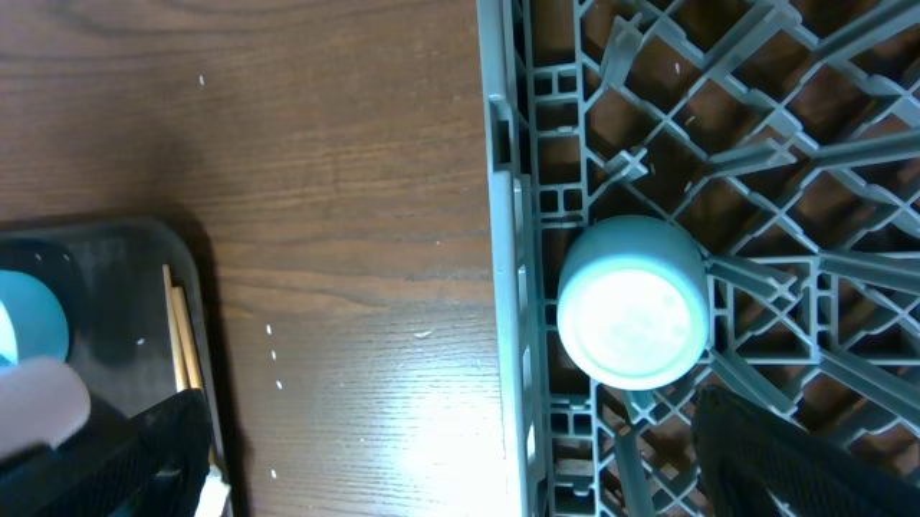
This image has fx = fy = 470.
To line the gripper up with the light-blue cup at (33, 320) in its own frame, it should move 12.5 inches left and 4.6 inches down.
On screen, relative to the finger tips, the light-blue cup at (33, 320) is higher.
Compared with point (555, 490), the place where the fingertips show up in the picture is higher.
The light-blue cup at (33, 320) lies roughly 15.9 inches from the fingertips.
